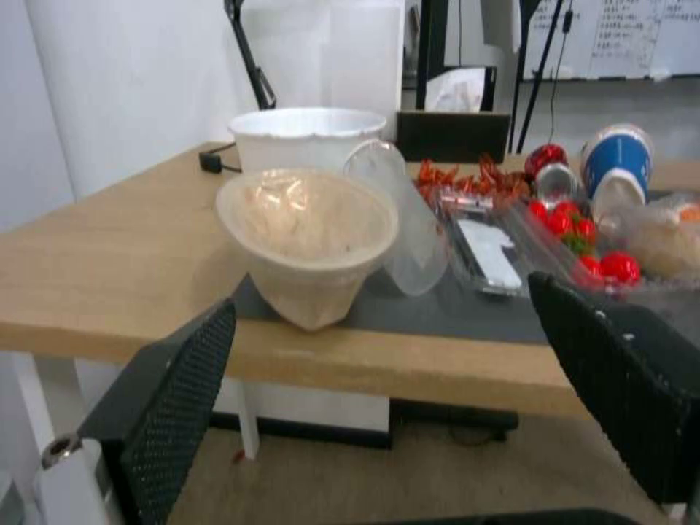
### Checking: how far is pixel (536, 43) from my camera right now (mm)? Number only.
2254

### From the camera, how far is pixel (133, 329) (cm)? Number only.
27.9

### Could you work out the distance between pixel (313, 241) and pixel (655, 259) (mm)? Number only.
329

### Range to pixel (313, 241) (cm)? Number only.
35.5

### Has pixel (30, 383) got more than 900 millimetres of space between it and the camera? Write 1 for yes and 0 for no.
0

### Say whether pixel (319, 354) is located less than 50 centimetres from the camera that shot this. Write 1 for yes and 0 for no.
1

